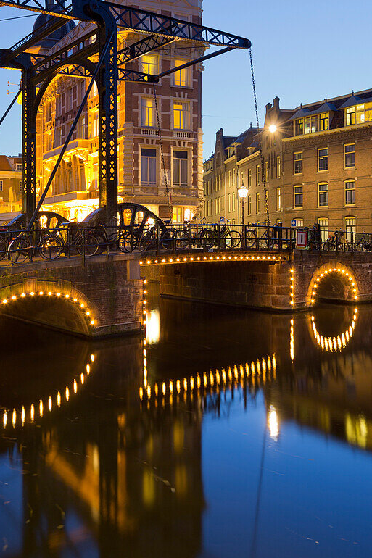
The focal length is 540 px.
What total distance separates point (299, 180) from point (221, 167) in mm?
26733

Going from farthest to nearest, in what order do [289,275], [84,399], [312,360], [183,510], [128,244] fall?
[289,275], [128,244], [312,360], [84,399], [183,510]

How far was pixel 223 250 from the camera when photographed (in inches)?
903

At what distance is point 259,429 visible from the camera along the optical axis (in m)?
11.6

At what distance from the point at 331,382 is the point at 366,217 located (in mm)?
29755

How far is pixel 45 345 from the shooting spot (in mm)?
18901

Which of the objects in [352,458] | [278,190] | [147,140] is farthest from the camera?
[278,190]

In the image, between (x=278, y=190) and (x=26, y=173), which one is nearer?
(x=26, y=173)

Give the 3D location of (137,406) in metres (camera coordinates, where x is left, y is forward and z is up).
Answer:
(1.15, 12.87, -3.04)

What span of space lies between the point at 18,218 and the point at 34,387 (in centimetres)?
950

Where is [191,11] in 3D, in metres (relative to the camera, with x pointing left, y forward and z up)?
(-0.30, 31.94, 15.94)

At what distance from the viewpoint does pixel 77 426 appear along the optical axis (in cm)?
1144

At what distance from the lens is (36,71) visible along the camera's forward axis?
2194 centimetres

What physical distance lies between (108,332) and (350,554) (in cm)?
1354

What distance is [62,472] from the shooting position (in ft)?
30.3

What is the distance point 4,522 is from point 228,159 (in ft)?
216

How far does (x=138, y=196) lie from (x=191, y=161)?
13.8 feet

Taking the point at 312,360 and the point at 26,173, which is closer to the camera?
the point at 312,360

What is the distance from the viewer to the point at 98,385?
14356 mm

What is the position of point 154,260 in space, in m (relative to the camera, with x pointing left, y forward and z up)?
(1.18, 20.51, 0.70)

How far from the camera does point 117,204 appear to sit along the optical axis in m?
18.6

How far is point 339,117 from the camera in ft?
148

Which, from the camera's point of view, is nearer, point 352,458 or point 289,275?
point 352,458
